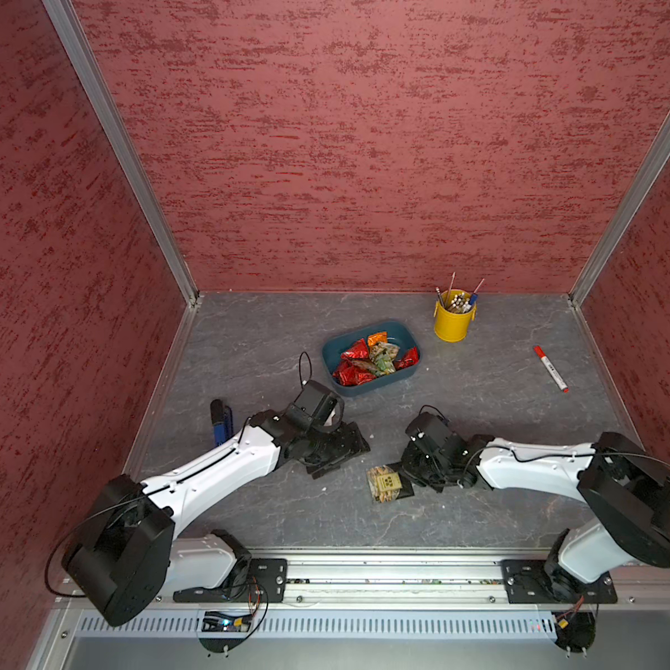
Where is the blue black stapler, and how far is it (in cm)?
(221, 415), 94.6 cm
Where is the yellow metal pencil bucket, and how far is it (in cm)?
(453, 311), 103.7 cm
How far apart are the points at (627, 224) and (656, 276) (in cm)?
18.1
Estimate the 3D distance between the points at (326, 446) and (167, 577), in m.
0.316
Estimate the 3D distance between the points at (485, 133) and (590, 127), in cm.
22.9
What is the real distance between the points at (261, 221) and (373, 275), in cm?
35.6
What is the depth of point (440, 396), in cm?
101.2
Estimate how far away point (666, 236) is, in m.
0.914
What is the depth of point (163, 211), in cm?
104.8
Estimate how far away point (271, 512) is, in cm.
83.9
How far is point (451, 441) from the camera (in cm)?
70.7
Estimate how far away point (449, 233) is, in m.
1.101
